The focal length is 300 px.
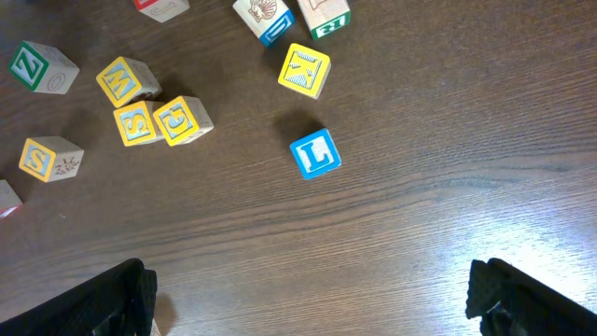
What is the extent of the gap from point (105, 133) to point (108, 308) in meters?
0.265

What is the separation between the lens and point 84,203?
299 millimetres

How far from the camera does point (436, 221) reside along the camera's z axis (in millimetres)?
254

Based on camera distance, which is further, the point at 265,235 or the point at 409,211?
the point at 265,235

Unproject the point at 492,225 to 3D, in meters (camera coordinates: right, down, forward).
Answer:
(0.162, 0.048, 0.248)

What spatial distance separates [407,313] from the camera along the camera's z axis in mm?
270

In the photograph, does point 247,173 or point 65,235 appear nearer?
point 247,173

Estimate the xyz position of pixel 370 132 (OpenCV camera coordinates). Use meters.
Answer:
(0.062, -0.029, 0.250)

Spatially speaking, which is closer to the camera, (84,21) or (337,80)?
(337,80)

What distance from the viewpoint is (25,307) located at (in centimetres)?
32.9

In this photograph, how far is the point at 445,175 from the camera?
0.247 meters

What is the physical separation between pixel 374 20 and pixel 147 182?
0.245m

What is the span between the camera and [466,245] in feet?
0.832

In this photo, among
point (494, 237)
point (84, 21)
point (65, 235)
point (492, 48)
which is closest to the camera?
point (492, 48)

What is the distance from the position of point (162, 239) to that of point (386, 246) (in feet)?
0.691

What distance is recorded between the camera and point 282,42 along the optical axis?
249 millimetres

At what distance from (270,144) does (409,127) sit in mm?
116

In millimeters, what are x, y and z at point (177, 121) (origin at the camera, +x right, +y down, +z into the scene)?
(-93, -36, 239)

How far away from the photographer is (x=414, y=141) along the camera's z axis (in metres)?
0.247

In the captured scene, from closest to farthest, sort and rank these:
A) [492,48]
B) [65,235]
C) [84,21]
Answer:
[492,48] → [84,21] → [65,235]

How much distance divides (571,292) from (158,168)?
37.1 centimetres

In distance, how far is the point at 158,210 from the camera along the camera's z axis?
11.37 inches

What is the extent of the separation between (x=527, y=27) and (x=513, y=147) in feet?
0.292
